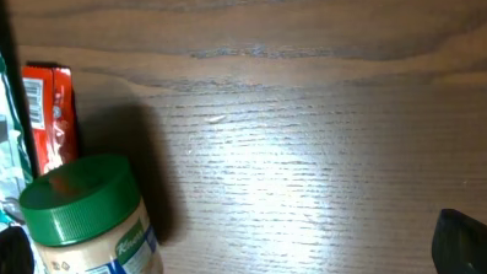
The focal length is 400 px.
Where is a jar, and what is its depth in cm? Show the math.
Location: (82, 203)
Edge pixels: (43, 260), (149, 221)
Size in pixels = sqrt((149 - 43)^2 + (260 - 221)^2) = 113 px
Real size: about 6.1 cm
Depth = focal length * real size / size in pixels = 400 * 6.1 / 113 = 21.6 cm
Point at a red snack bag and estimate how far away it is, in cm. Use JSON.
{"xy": [47, 80], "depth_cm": 25.2}
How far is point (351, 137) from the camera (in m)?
0.217
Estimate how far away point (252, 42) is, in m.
0.212
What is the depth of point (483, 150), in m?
0.201
